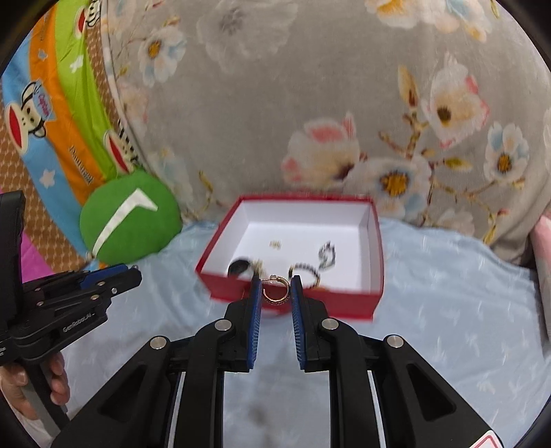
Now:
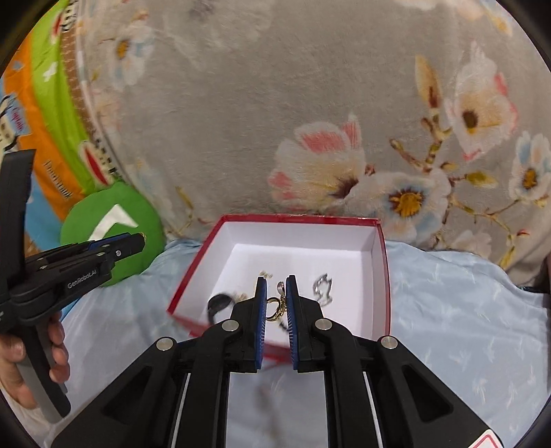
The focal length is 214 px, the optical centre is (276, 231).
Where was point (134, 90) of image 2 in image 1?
[165, 86]
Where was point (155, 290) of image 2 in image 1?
[175, 264]
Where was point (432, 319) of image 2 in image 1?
[422, 281]
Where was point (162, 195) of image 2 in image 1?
[184, 180]
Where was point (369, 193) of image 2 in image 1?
[363, 176]
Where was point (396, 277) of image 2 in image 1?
[389, 246]
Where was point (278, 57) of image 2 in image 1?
[293, 67]
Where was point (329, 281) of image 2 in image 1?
[332, 248]
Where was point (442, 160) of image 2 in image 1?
[422, 148]
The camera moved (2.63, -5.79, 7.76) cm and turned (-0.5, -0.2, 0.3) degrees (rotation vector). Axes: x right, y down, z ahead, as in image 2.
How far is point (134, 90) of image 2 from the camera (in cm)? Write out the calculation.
Same point in image 1: (165, 86)
Lens distortion: too large to triangulate
Estimated depth ≈ 29.7 cm
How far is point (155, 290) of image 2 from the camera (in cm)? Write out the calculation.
Same point in image 1: (175, 264)
Lens distortion: too large to triangulate
Estimated depth ≈ 43.6 cm
